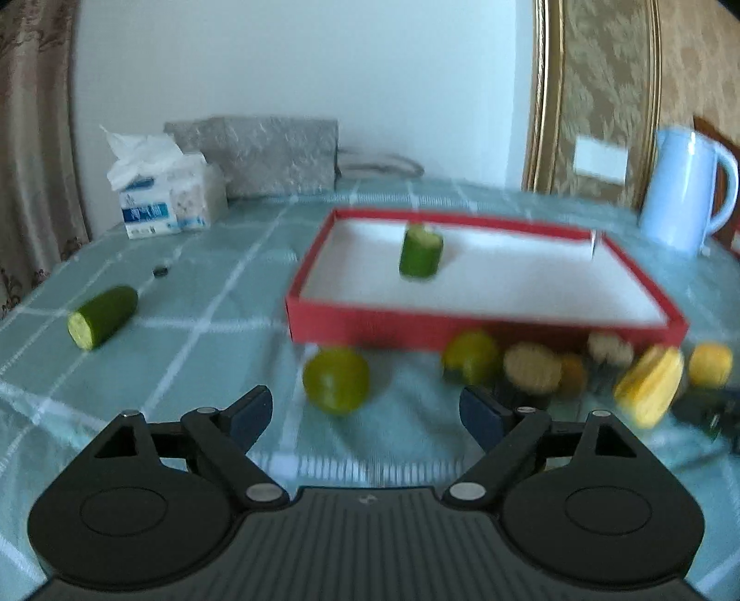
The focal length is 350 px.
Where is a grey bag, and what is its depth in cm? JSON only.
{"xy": [263, 155], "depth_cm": 47.9}
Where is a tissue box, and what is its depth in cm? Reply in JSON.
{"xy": [186, 197], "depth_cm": 37.3}
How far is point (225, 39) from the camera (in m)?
0.597
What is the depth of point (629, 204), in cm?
70.8
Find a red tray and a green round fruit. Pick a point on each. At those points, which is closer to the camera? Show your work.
Red tray: at (548, 285), depth ~ 29.7 cm
Green round fruit: at (335, 376), depth ~ 16.4 cm
Depths: 16.4 < 29.7
Closer to the camera: green round fruit
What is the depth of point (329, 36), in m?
0.611
